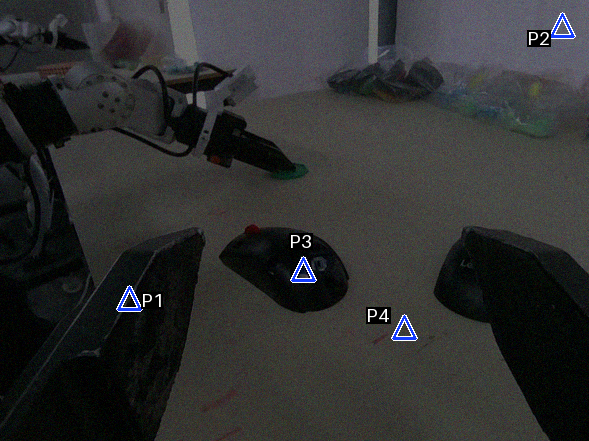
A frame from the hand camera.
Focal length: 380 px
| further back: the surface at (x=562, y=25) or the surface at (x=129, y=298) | surface at (x=562, y=25) |
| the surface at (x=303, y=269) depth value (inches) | 10.6 |
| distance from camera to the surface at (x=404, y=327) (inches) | 9.2 |
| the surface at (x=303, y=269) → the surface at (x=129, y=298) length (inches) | 8.3 |
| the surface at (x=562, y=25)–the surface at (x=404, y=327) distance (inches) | 32.2 |
